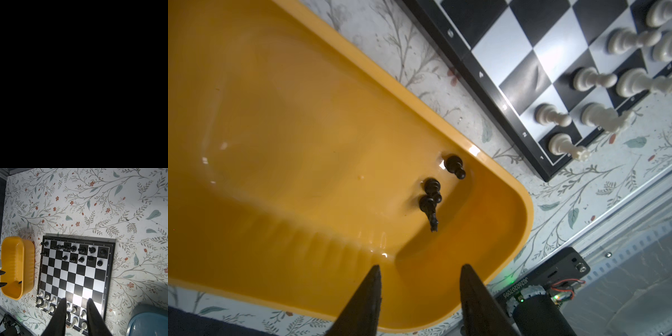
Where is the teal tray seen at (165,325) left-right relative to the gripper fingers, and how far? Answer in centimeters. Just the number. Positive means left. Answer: -21.4
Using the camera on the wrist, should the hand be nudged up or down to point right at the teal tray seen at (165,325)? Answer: down
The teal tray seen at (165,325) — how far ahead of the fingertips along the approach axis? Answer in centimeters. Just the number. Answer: 6.1
